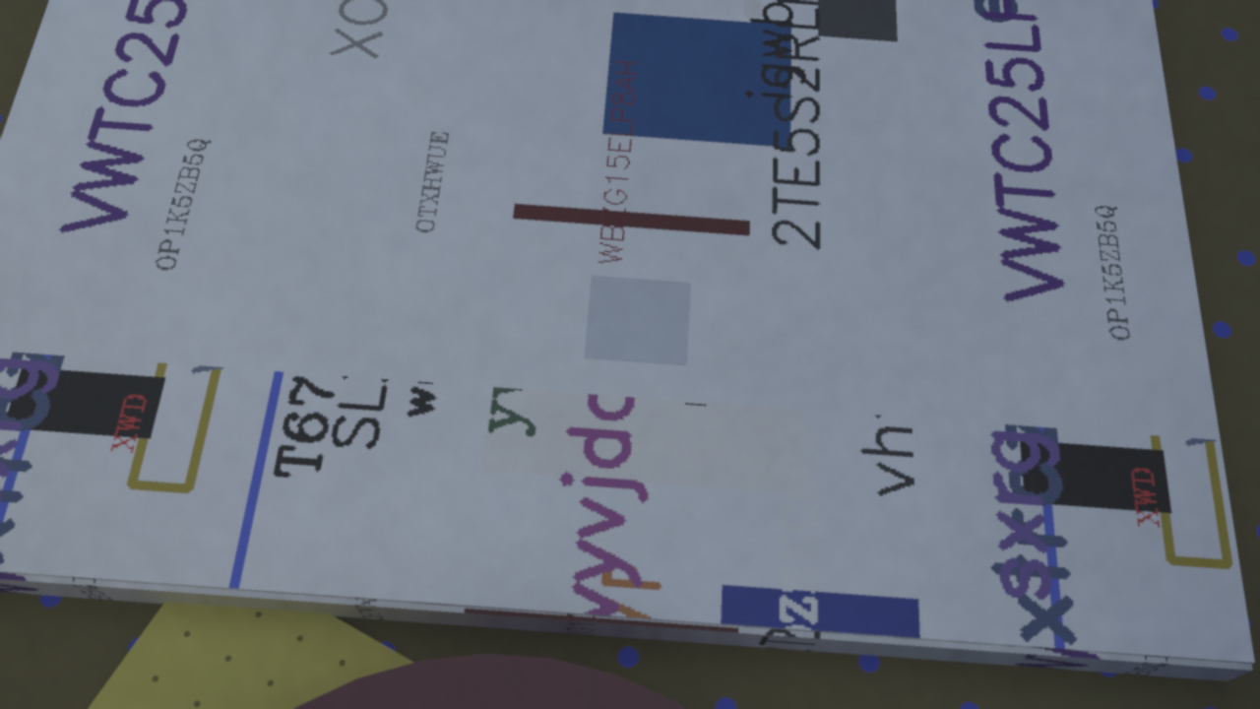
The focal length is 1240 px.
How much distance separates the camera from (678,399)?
0.214 m

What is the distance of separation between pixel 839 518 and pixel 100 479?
4.80 inches

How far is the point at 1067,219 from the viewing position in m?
0.233

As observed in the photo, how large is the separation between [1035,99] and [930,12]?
2.8cm

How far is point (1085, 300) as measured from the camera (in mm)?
225

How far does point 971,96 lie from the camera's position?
245mm

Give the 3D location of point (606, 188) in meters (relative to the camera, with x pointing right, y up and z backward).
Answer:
(-0.004, 0.031, -0.233)

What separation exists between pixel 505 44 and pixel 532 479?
9.2 cm

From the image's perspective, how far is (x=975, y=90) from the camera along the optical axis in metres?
0.246

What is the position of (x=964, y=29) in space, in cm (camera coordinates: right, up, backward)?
(6.8, 6.6, -25.2)

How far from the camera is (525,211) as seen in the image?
0.754 ft

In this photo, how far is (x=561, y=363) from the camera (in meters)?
0.216

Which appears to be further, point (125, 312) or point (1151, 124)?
point (1151, 124)

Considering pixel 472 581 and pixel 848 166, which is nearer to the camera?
pixel 472 581

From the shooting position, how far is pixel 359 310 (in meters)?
0.220

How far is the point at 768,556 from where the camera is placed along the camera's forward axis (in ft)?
0.664

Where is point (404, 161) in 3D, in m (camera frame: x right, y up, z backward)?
(-0.042, 0.036, -0.234)

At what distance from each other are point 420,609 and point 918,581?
0.080 metres

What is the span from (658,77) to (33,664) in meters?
0.152

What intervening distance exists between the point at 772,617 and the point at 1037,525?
0.048 meters
